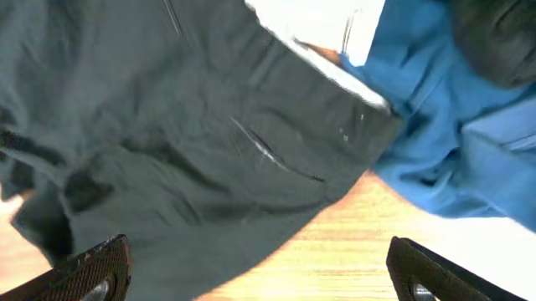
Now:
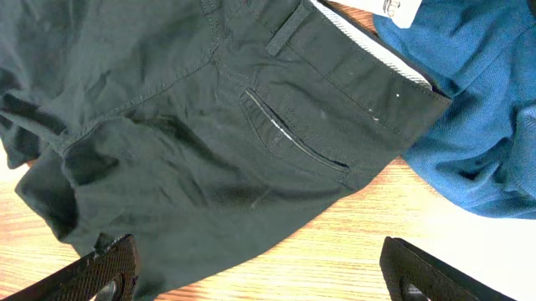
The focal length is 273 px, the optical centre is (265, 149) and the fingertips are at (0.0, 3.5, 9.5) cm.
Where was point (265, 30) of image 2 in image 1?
[246, 66]
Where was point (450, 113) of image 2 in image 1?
[407, 130]
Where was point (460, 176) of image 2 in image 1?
[421, 184]
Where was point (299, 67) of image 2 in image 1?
[276, 96]
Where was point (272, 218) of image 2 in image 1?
[261, 232]
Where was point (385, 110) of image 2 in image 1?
[353, 130]
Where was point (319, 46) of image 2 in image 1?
[293, 77]
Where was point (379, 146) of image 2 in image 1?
[351, 162]
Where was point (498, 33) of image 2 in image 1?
[436, 64]
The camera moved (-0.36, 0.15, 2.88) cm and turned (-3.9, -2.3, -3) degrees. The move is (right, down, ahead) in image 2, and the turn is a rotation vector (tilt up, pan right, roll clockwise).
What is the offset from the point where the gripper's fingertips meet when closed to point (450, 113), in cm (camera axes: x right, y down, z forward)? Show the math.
Same point in image 1: (407, 130)
Lens distortion: small
Without the rotation = (407, 130) rotated by (3.9, 2.3, 3) degrees = (424, 119)
Parallax in x = 424 - 450 = -26 px
Pixels from centre = 424 - 265 = 159 px
Depth = (focal length × move right - pixels from centre × move ahead) / parallax = (273 × (-0.36) - 159 × 2.88) / (-26) = (-98.28 - 457.92) / (-26) = -556.2 / (-26) = 21.4 cm
Right of the camera ≈ 14.7 cm
Down from the camera ≈ -2.9 cm
From the fingertips = (right, down, depth) - fingertips = (14.7, -2.9, 21.4) - (0.0, 3.5, 9.5) = (14.7, -6.4, 11.9) cm
Between the fingers? no
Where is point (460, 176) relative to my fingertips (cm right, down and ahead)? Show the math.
Same point in image 1: (421, 184)
Lens distortion: small
Without the rotation = (421, 184) rotated by (3.9, 2.3, 3) degrees = (433, 174)
Parallax in x = 433 - 460 = -27 px
Pixels from centre = 433 - 265 = 168 px
Depth = (focal length × move right - pixels from centre × move ahead) / parallax = (273 × (-0.36) - 168 × 2.88) / (-27) = (-98.28 - 483.84) / (-27) = -582.12 / (-27) = 21.6 cm
Right of the camera ≈ 15.6 cm
Down from the camera ≈ 2.2 cm
From the fingertips = (right, down, depth) - fingertips = (15.6, 2.2, 21.6) - (0.0, 3.5, 9.5) = (15.6, -1.3, 12.1) cm
Between the fingers? no
